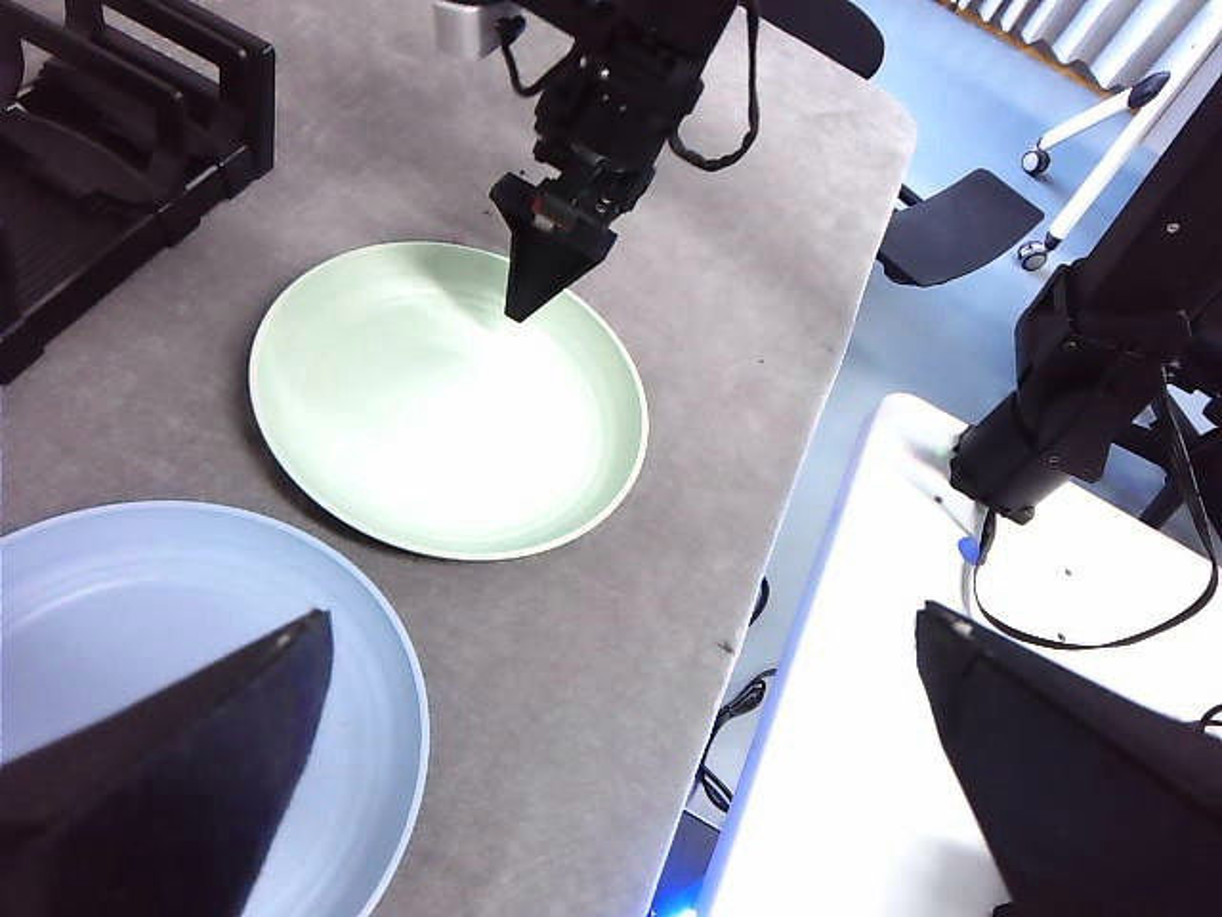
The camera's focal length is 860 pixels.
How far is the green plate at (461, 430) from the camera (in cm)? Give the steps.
Actual span ≈ 20.1 cm
Edges: (271, 309), (625, 496)
Apparent span = √((625 − 271)² + (496 − 309)²) = 400 px
Distance from the camera = focal length × actual span / apparent span = 860 × 20.1 / 400 = 43.2 cm
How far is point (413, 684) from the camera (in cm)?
35.2
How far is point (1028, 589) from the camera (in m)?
0.521
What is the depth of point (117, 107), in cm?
46.2
